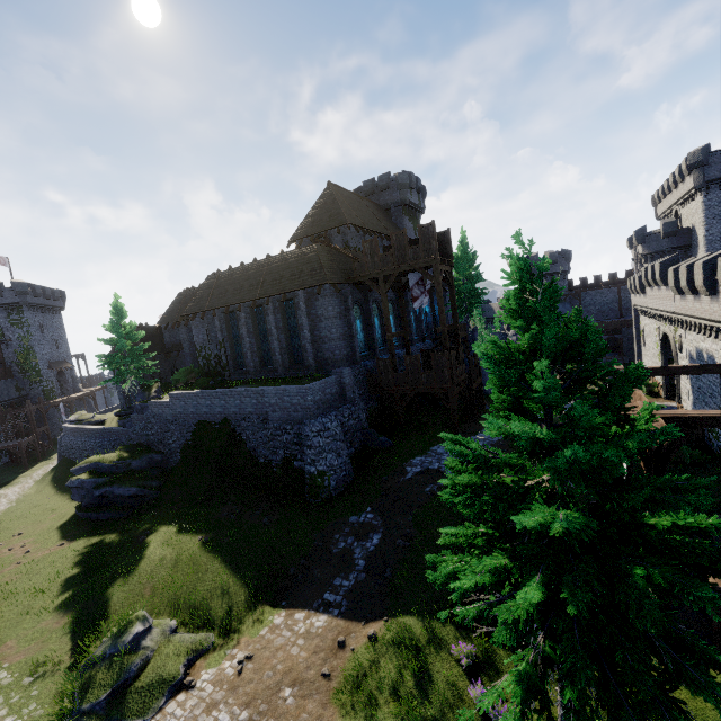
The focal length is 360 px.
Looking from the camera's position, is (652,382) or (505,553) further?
(652,382)

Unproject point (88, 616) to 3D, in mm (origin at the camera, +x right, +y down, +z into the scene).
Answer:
(-11845, 11158, 15695)

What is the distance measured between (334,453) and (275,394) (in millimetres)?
5100

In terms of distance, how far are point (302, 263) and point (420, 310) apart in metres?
16.0

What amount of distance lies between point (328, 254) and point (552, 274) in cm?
4531

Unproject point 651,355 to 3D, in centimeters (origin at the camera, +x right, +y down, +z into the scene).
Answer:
(3055, -53, 3781)

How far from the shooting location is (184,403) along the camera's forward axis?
87.0ft

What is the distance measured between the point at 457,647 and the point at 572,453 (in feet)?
28.6

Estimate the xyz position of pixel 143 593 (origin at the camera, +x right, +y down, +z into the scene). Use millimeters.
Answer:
(-9879, 10597, 16422)

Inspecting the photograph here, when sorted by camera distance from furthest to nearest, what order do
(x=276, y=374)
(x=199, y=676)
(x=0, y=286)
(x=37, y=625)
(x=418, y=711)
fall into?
(x=0, y=286), (x=276, y=374), (x=37, y=625), (x=199, y=676), (x=418, y=711)

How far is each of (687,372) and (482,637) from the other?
11.1m

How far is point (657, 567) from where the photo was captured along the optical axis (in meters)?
5.42

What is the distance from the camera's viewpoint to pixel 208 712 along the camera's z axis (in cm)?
1085

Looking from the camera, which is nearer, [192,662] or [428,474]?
[192,662]

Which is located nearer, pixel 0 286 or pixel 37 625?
pixel 37 625

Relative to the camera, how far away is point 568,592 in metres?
5.05

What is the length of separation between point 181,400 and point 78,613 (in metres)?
13.5

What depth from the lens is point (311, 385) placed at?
67.6ft

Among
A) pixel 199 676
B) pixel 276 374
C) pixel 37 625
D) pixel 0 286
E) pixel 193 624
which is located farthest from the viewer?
pixel 0 286

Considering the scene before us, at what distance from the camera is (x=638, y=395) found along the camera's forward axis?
1032 centimetres

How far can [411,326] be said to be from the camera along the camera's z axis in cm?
3528

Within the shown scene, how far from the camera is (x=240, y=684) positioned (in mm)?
11484

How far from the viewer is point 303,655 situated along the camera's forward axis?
39.2ft
